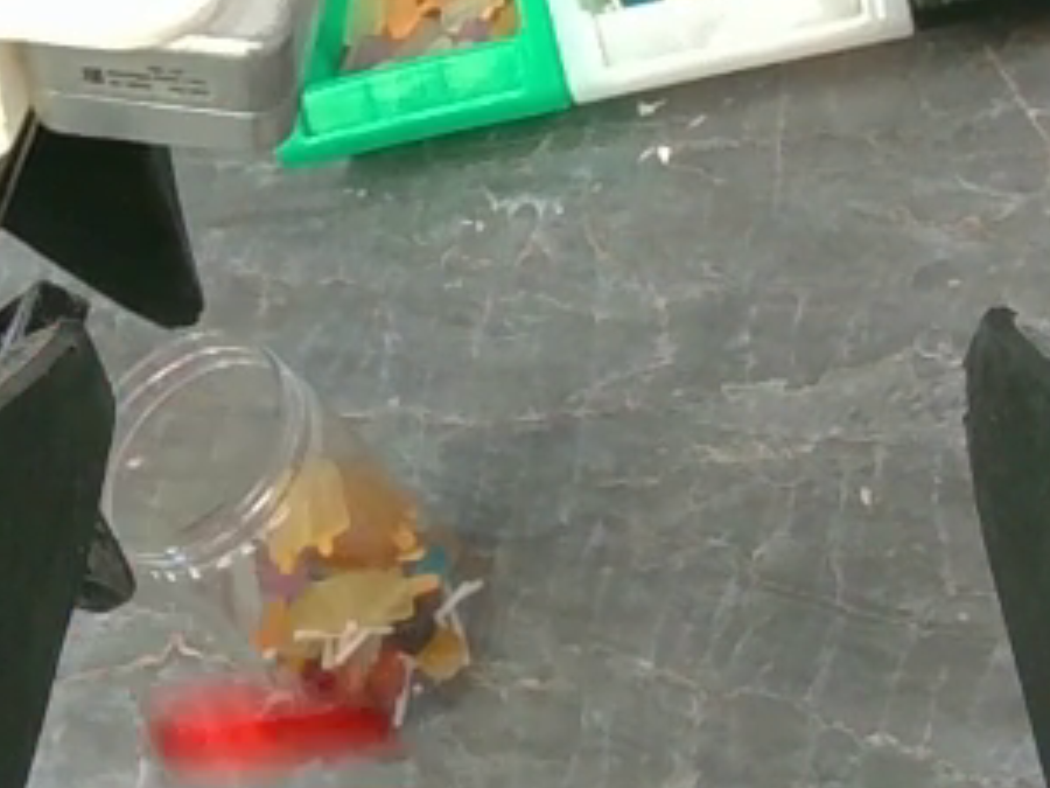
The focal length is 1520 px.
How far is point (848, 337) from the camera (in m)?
0.461
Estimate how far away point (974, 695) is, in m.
0.379
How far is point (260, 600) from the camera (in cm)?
39.0
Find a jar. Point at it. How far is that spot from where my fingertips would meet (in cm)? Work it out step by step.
Where the fingertips would meet: at (533, 358), depth ~ 15.0 cm
Jar: at (264, 516), depth ~ 36.6 cm
Forward = object depth - fingertip depth = 36.6 - 15.0 = 21.6 cm
Right of the fingertips ~ -6.7 cm
Down from the fingertips ~ 6.3 cm
Total distance = sqrt(forward**2 + right**2 + down**2) = sqrt(21.6**2 + (-6.7)**2 + 6.3**2) = 23.5 cm
